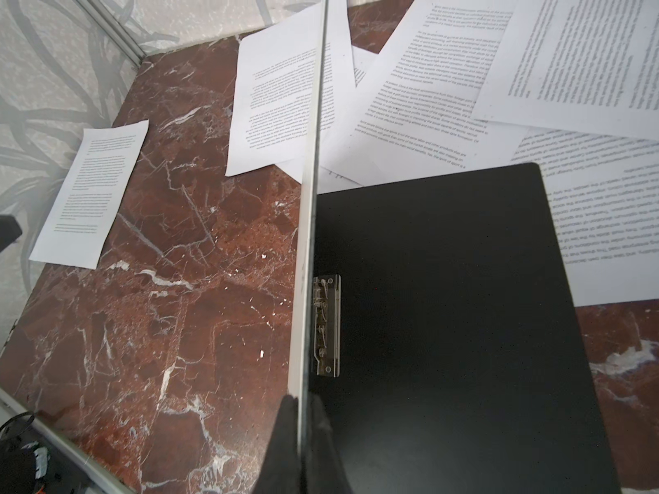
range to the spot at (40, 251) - 500 millimeters
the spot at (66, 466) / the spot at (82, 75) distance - 722 millimeters
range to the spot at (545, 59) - 343 millimeters
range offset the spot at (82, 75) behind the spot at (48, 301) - 130 millimeters
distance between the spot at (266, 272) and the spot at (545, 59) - 392 millimeters
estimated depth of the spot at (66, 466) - 322 millimeters
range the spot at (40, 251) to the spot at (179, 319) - 415 millimeters
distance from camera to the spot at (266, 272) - 348 millimeters
